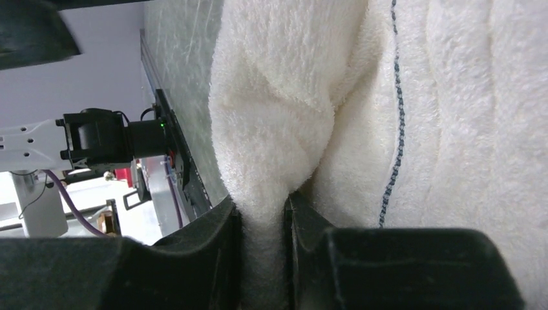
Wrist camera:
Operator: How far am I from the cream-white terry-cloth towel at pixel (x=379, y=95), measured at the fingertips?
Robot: 2.8 inches away.
